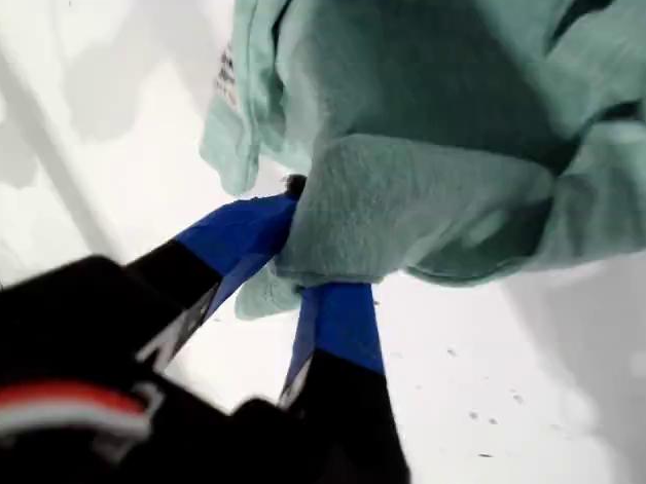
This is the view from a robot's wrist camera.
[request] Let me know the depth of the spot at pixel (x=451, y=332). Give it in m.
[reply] The depth is 0.230 m.
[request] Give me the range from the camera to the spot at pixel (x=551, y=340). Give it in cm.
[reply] About 20.7 cm.
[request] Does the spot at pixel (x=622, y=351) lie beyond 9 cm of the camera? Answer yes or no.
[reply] Yes.
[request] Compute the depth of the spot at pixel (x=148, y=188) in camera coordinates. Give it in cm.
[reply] Somewhere near 29.2 cm.
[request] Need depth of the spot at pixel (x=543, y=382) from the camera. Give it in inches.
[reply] Its depth is about 8.7 in.
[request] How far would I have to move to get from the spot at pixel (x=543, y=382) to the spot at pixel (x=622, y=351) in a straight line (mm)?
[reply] My estimate is 37 mm.
